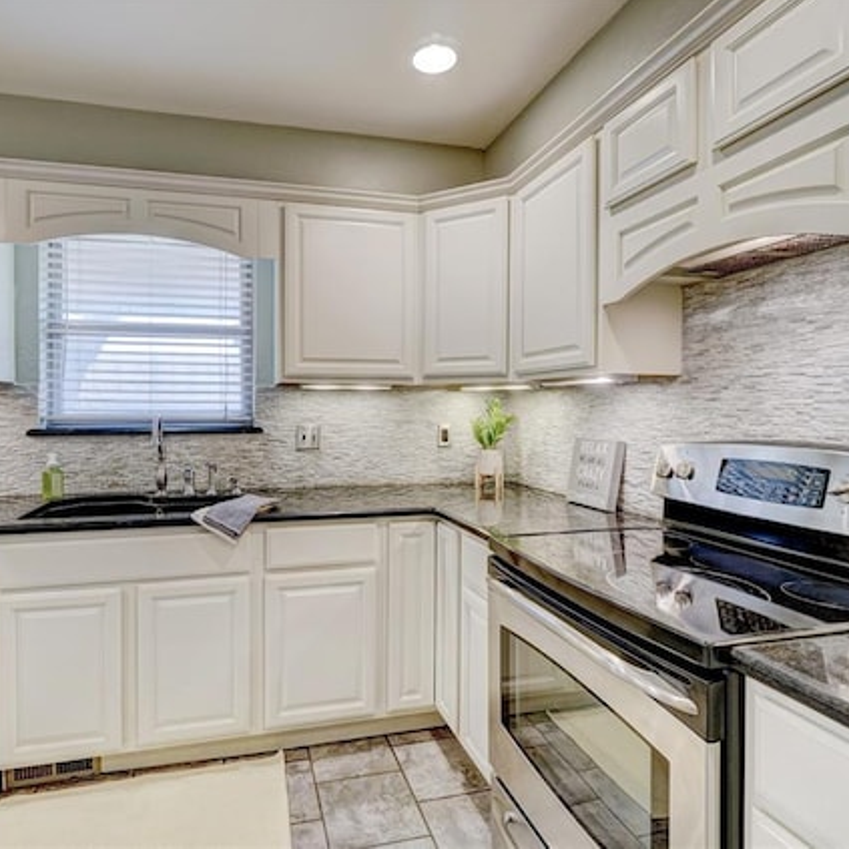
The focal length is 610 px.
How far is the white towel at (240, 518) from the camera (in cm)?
218.4
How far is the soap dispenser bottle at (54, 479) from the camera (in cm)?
251.4
